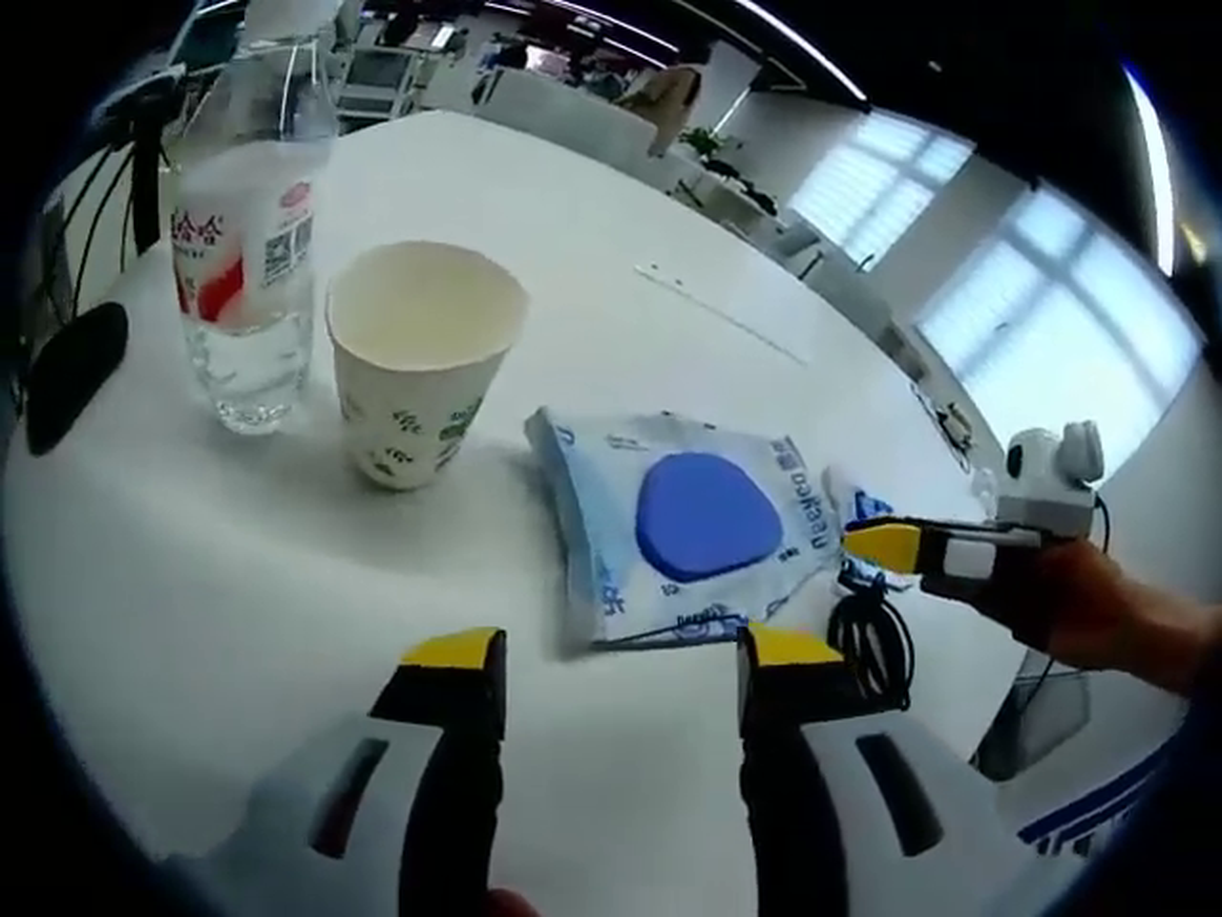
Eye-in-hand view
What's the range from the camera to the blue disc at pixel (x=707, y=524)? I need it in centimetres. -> Around 20.8 cm
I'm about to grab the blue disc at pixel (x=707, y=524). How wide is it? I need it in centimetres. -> Around 7.0 cm
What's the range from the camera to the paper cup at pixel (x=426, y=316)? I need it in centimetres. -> Around 10.6 cm
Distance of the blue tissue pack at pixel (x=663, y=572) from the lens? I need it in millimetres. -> Around 182 mm
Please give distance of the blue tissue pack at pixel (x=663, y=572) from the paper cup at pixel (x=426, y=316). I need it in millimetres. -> Around 145 mm
